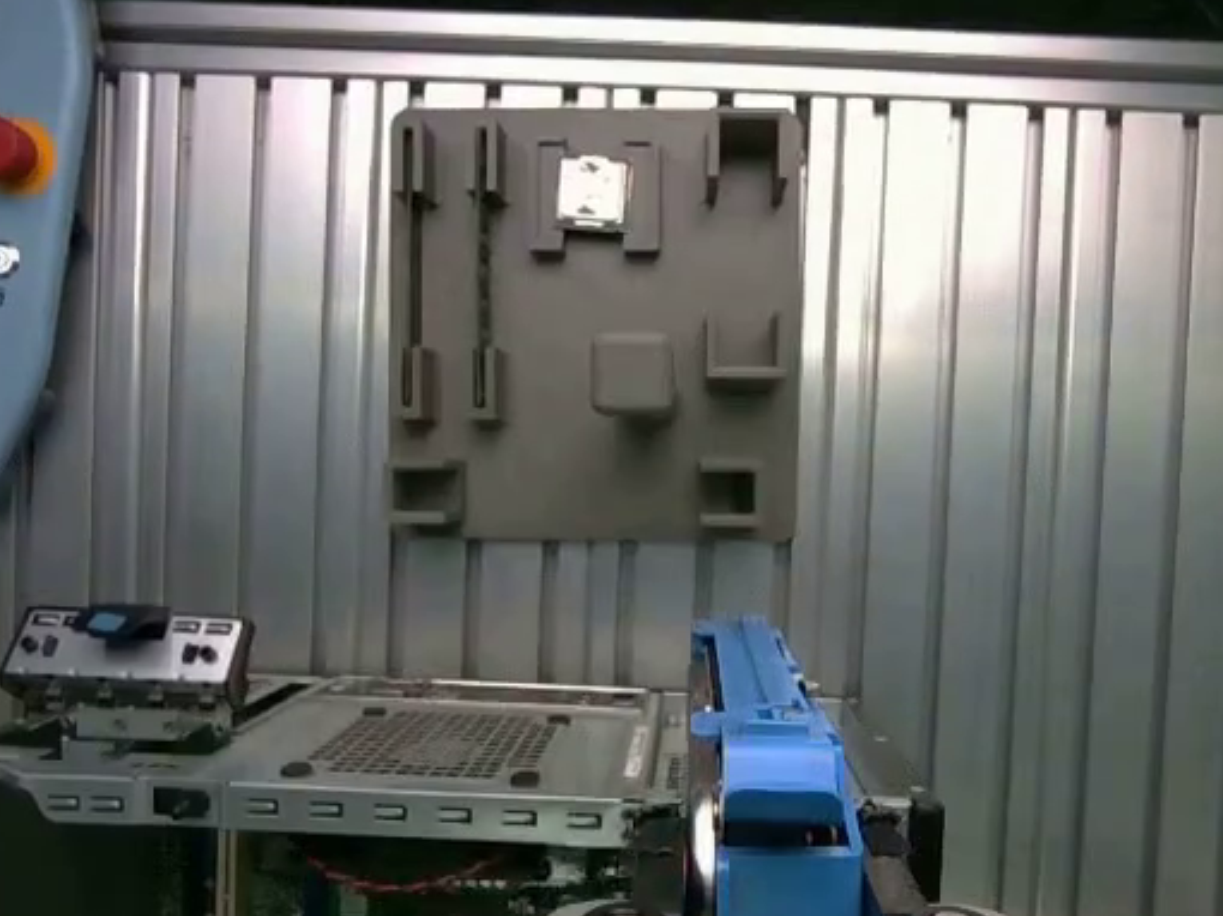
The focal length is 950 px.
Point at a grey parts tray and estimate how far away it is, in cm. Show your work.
Location: (598, 264)
Endpoints: (593, 539), (596, 112)
Apparent span = sqrt((596 - 593)**2 + (539 - 112)**2) = 427 px
Real span ~ 21.4 cm
Depth = focal length * real span / apparent span = 950 * 21.4 / 427 = 47.6 cm
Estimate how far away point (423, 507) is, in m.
0.458
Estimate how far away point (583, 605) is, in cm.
48.7
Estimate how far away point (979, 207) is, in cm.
48.1
